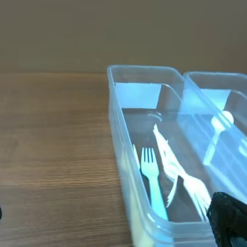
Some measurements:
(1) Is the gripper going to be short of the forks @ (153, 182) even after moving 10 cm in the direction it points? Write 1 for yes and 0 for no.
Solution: 1
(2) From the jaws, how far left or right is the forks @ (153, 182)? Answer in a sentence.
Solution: Seen from the wrist camera, the forks @ (153, 182) is offset from the fingertips by 6.7 cm right.
